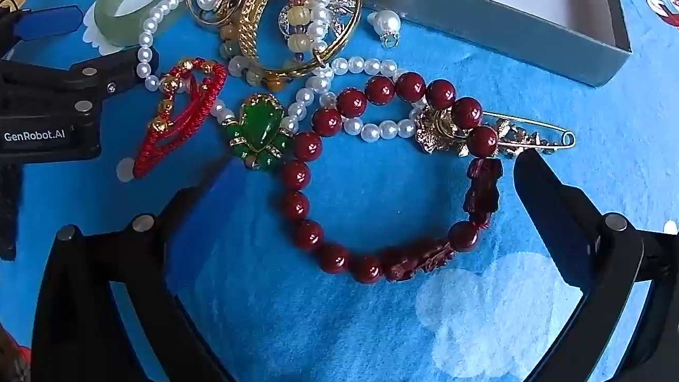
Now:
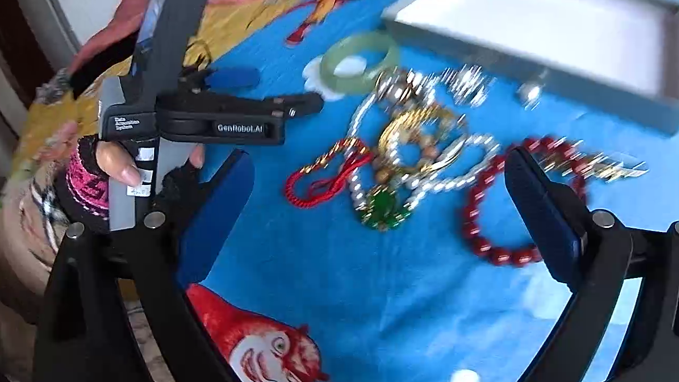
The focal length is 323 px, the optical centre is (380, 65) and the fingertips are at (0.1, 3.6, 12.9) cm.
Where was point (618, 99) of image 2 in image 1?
[522, 35]
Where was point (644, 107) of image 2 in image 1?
[561, 48]
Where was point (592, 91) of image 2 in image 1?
[481, 22]
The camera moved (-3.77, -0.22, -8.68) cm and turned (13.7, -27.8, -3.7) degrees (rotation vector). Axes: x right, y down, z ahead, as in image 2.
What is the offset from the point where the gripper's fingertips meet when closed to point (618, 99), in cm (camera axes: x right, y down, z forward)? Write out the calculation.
Same point in image 1: (522, 35)
Lens distortion: too large to triangulate
Depth ≈ 18.7 cm
Right of the camera ≈ 17.3 cm
Down from the camera ≈ 2.5 cm
From the fingertips = (right, down, depth) - fingertips = (17.3, 2.5, 18.7) - (0.1, 3.6, 12.9) = (17.2, -1.1, 5.8) cm
Between the fingers? no
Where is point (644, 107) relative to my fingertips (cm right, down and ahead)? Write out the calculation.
Same point in image 1: (561, 48)
Lens distortion: too large to triangulate
Depth ≈ 17.2 cm
Right of the camera ≈ 18.9 cm
Down from the camera ≈ 3.0 cm
From the fingertips = (right, down, depth) - fingertips = (18.9, 3.0, 17.2) - (0.1, 3.6, 12.9) = (18.8, -0.6, 4.3) cm
Between the fingers? no
